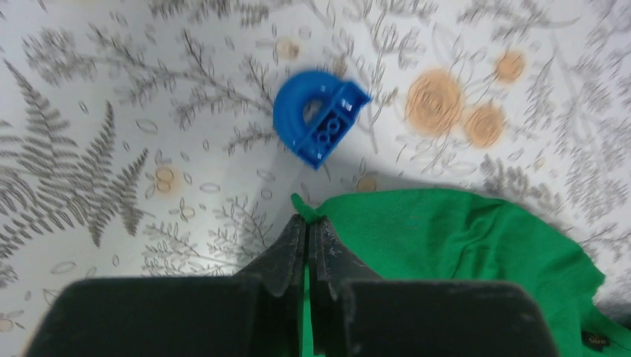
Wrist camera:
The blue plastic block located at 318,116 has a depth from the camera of 167 mm.
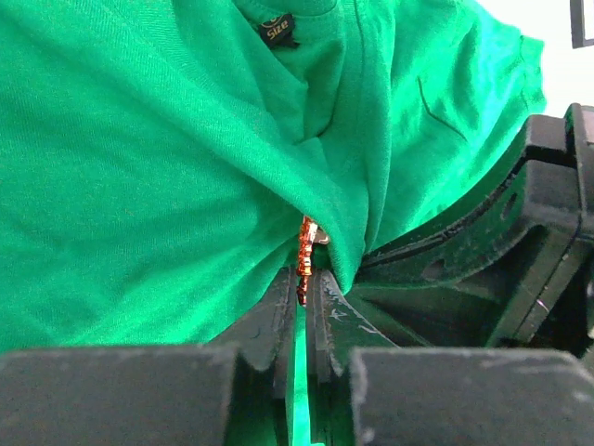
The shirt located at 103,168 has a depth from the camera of 136 mm.
